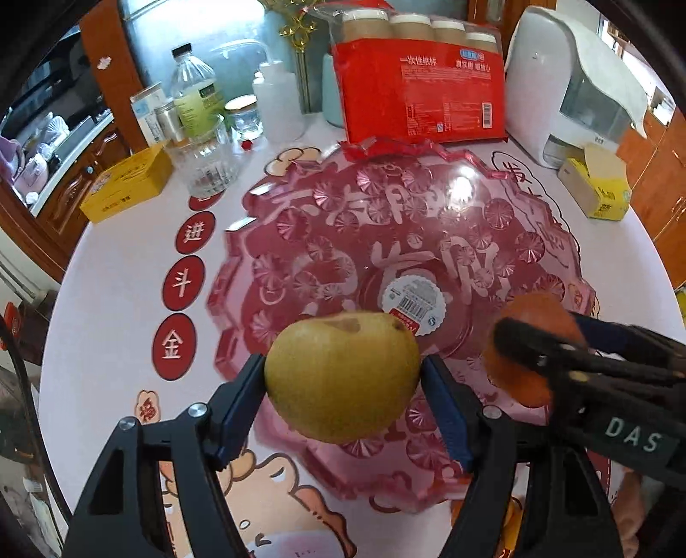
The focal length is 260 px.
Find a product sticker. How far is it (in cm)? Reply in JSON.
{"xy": [413, 299], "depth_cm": 21.2}
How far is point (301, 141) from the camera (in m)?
0.342
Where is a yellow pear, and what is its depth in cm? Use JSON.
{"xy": [341, 376], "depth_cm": 9.0}
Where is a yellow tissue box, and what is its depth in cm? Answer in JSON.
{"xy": [136, 179], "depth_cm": 27.7}
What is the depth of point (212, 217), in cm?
27.5
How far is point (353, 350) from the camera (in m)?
0.096
